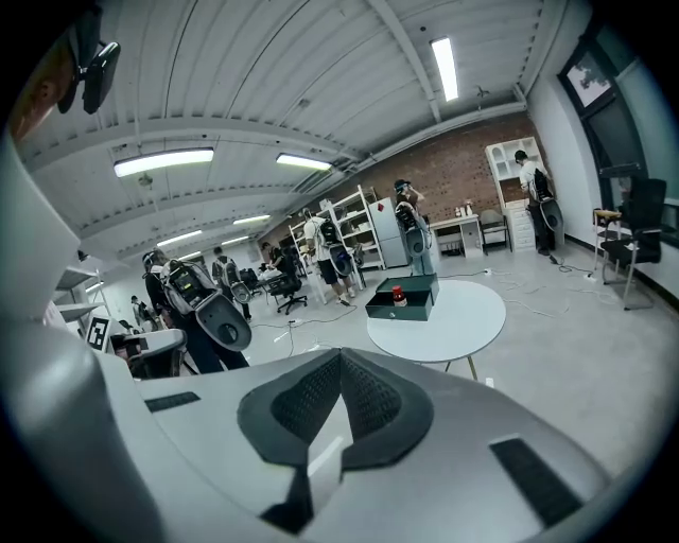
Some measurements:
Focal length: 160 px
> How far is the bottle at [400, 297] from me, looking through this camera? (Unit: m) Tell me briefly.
The bottle at [400, 297] sits about 0.57 metres away.
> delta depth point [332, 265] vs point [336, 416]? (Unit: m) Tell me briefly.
Estimated 1.43 metres.
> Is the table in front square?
No, the table in front is round.
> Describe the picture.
A fisheye view past a gripper shows a room where several people wearing backpack-like gear stand near shelves and desks, with a dark green box on a white table in front.
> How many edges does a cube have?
Twelve edges.
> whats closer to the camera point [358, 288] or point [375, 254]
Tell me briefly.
Point [358, 288], I think.
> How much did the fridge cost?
The photo can't tell its price.
